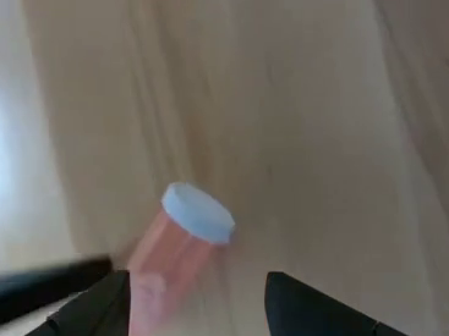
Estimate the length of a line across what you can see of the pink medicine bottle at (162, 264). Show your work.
True span ≈ 2.8 cm
Endpoints: (135, 249), (195, 282)
Span in the image = √((195 − 135)² + (282 − 249)²) = 68 px
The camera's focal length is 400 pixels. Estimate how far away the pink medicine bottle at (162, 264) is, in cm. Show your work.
Depth = focal length × true span / span in the image = 400 × 2.8 / 68 = 16.5 cm
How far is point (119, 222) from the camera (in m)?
0.17
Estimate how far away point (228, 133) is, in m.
0.14
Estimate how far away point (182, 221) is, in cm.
14.5
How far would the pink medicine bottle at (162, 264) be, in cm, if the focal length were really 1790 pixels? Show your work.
Depth = focal length × true span / span in the image = 1790 × 2.8 / 68 = 73.7 cm
